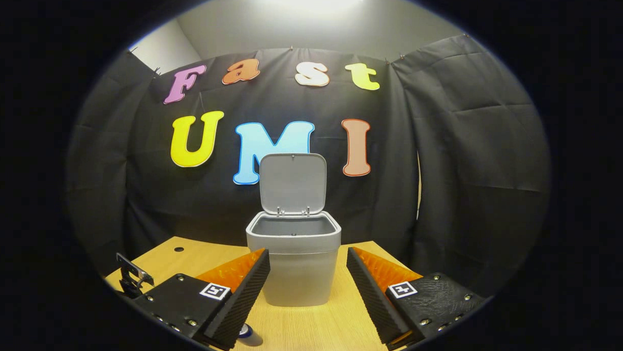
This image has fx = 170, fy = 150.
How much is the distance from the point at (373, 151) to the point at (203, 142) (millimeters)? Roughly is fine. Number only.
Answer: 802
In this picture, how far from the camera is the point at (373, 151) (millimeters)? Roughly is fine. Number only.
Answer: 738
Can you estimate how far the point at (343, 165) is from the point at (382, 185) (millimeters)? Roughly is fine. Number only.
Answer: 251
